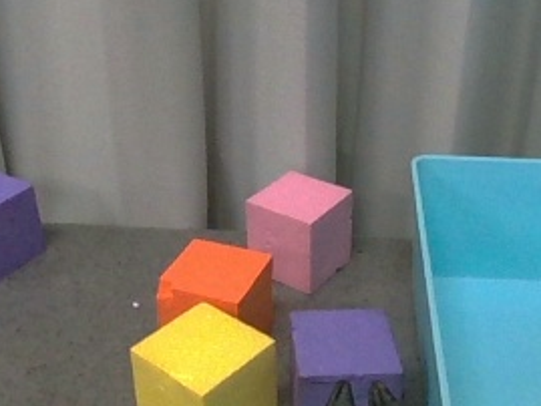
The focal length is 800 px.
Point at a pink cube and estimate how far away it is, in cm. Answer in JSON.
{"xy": [300, 214], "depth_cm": 59.2}
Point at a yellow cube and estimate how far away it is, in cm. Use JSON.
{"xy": [206, 368], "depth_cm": 43.9}
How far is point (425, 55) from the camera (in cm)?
63.6
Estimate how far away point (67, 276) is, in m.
0.630
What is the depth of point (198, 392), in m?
0.424
